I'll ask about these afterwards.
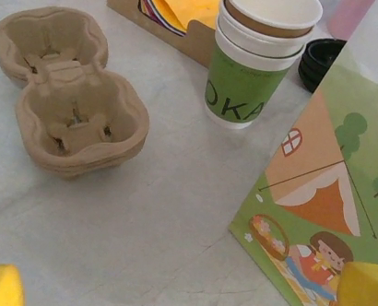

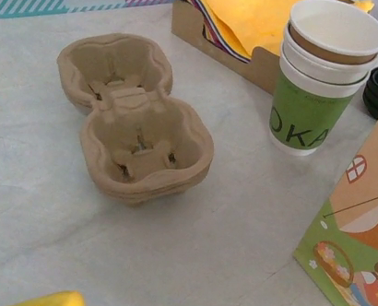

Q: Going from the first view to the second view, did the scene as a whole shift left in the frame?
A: no
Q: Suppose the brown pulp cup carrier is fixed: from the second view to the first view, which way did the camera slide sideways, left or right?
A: right
